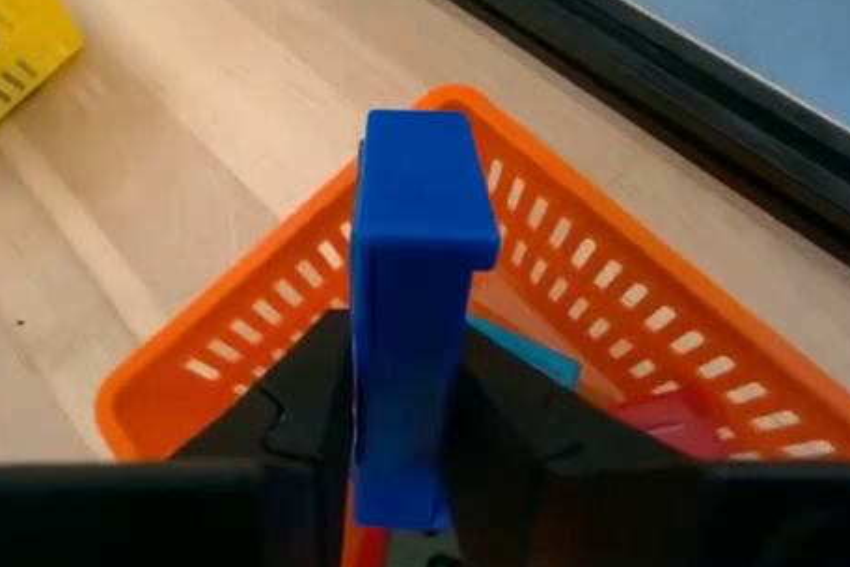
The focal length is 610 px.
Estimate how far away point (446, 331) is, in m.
0.076
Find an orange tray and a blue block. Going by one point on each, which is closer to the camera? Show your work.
Orange tray: pixel (589, 286), depth ≈ 14.4 cm
Blue block: pixel (424, 228), depth ≈ 6.9 cm
Depths: 6.9 < 14.4
Answer: blue block
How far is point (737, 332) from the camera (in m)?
0.114
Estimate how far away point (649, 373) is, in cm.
14.7
